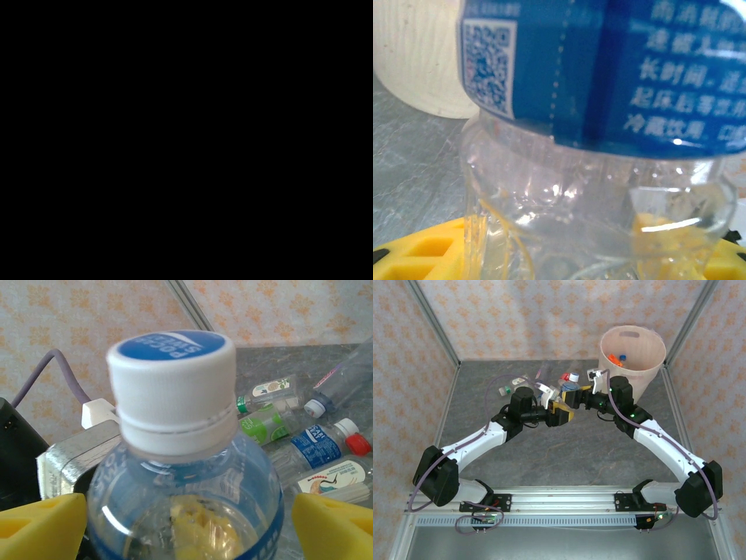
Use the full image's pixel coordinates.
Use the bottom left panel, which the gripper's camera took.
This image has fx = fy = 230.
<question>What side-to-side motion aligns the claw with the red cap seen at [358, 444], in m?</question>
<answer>right: 0.237</answer>
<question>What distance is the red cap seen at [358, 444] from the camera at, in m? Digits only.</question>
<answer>0.315</answer>
